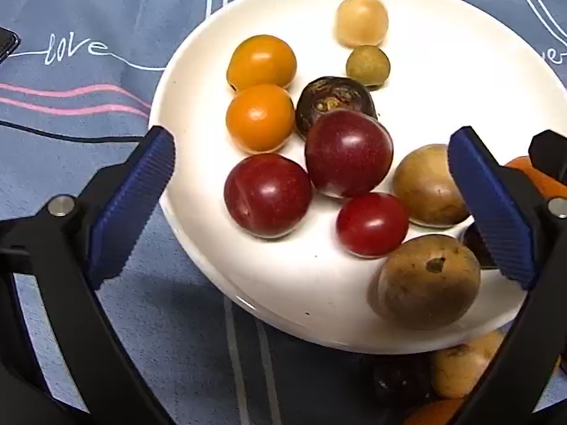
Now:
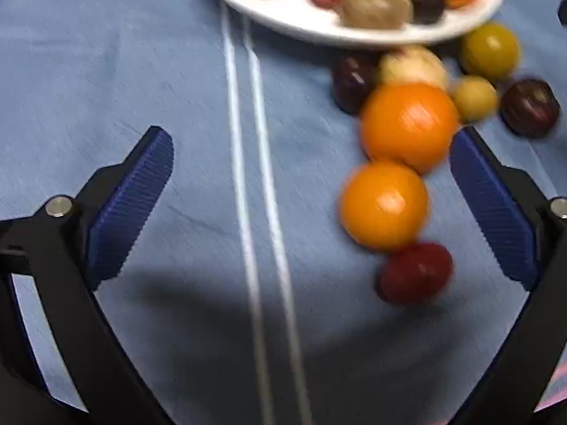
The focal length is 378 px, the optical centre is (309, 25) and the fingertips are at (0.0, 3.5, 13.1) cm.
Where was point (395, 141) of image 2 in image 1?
out of view
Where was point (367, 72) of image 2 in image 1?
[412, 368]
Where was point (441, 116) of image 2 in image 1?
out of view
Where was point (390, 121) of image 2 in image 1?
out of view
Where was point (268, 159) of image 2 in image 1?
out of view
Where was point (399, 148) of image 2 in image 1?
out of view
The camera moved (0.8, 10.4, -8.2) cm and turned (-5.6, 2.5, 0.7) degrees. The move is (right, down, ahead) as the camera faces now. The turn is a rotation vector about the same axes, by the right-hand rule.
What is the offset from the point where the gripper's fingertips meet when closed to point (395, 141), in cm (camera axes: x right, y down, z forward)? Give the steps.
In image 1: out of view, so can't triangulate
Depth ≈ 14.9 cm
Right of the camera ≈ 3.6 cm
Down from the camera ≈ 4.8 cm
From the fingertips = (right, down, depth) − fingertips = (3.6, 4.8, 14.9) − (0.0, 3.5, 13.1) = (3.6, 1.3, 1.8) cm
Would closing now pinch that exact spot? maybe
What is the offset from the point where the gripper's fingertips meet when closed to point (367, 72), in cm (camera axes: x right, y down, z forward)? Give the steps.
In image 1: (412, 368)
Lens distortion: too large to triangulate
Depth ≈ 19.1 cm
Right of the camera = (x − centre x) × depth / focal length = (367 − 309) × 19.1 / 378 = 2.9 cm
Down from the camera = (y − centre y) × depth / focal length = (72 − 25) × 19.1 / 378 = 2.4 cm
From the fingertips = (right, down, depth) − fingertips = (2.9, 2.4, 19.1) − (0.0, 3.5, 13.1) = (2.9, -1.1, 6.0) cm
Would closing now pinch that exact spot? no
